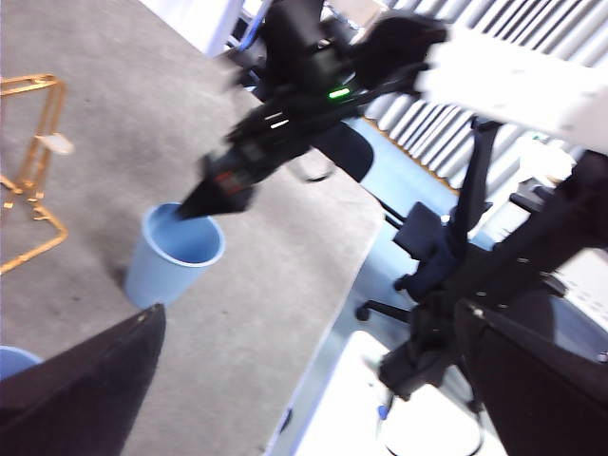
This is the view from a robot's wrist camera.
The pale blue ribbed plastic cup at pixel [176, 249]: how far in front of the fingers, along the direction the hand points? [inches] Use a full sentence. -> For the fingertips to be even with the pale blue ribbed plastic cup at pixel [176, 249], the arm must advance 13.1 inches.
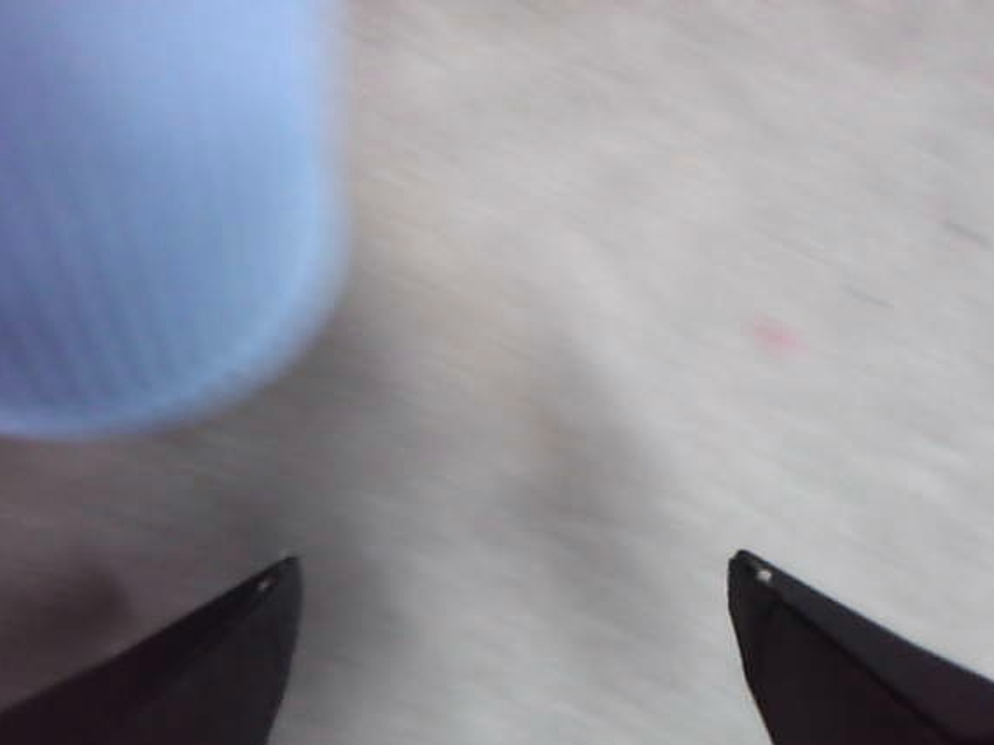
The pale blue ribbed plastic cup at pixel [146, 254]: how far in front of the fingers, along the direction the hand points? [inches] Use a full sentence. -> For the fingertips to be even with the pale blue ribbed plastic cup at pixel [146, 254], the arm must advance 0.4 inches.
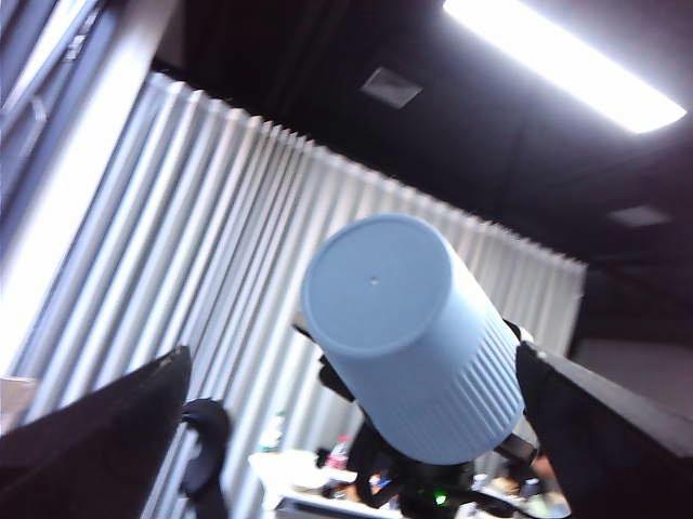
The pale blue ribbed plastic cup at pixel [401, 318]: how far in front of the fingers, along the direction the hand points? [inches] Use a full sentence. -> For the fingertips to be even with the pale blue ribbed plastic cup at pixel [401, 318], the arm must advance 2.5 inches.
